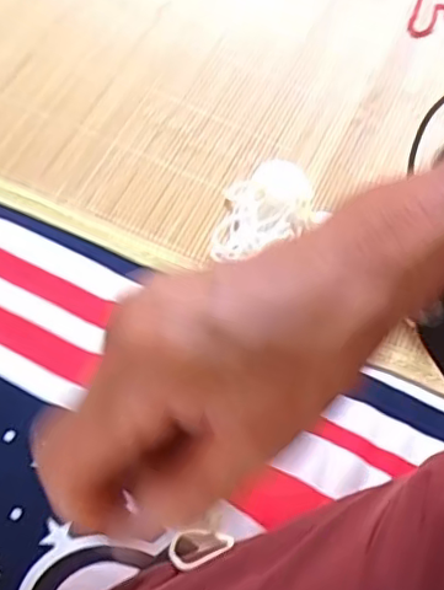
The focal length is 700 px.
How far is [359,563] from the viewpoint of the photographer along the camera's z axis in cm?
33.8

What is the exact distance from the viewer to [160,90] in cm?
58.2

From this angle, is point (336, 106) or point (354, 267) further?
point (336, 106)

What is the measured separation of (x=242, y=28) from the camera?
0.617 meters

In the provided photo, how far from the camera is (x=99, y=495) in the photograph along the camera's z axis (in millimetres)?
200

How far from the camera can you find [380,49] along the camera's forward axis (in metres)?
0.595

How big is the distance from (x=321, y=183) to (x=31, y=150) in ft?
0.755

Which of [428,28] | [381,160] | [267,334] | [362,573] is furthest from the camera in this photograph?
[428,28]

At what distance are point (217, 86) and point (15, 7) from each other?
0.196m

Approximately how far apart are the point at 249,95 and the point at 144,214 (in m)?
0.142

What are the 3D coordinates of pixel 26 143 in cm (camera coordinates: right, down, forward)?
(-15.4, -12.0, 56.6)

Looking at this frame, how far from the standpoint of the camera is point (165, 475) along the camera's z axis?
0.645 ft

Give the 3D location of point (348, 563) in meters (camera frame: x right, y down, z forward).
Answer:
(0.063, 0.134, 0.341)

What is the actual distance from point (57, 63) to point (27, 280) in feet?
0.693

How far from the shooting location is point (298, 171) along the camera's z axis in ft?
1.694

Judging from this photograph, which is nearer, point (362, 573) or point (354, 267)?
point (354, 267)

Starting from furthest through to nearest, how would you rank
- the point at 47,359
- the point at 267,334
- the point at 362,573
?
the point at 47,359, the point at 362,573, the point at 267,334

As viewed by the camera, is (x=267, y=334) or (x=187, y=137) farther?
(x=187, y=137)

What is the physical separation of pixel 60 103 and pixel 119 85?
51mm

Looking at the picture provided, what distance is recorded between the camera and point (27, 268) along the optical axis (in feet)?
1.668

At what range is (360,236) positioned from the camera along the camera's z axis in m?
0.205

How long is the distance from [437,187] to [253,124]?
37.4 cm

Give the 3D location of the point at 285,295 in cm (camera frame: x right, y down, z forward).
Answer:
(1.8, 0.0, 19.3)
